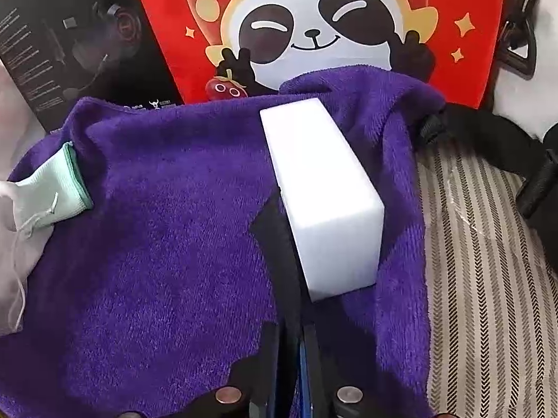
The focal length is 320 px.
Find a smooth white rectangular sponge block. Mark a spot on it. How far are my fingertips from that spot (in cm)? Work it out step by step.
Where the fingertips would meet: pixel (291, 339), depth ~ 12.9 cm
Smooth white rectangular sponge block: pixel (323, 200), depth ~ 10.1 cm
Forward = object depth - fingertip depth = 10.1 - 12.9 = -2.8 cm
Right of the fingertips ~ 1.0 cm
Down from the fingertips ~ -5.3 cm
Distance = sqrt(forward**2 + right**2 + down**2) = sqrt((-2.8)**2 + 1.0**2 + (-5.3)**2) = 6.1 cm
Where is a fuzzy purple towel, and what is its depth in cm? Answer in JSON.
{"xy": [158, 252], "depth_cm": 16.9}
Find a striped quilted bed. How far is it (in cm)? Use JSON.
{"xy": [529, 340], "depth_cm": 11.5}
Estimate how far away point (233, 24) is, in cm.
15.9
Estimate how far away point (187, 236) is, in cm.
17.1
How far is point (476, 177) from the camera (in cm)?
17.0
